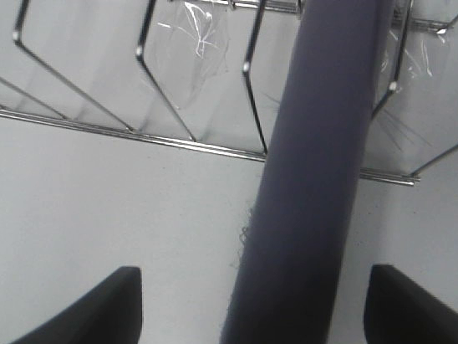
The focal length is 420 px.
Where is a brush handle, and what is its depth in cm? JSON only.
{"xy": [312, 210], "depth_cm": 12.1}
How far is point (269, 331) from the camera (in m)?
0.116
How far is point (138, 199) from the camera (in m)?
0.232
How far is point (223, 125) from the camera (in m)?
0.232
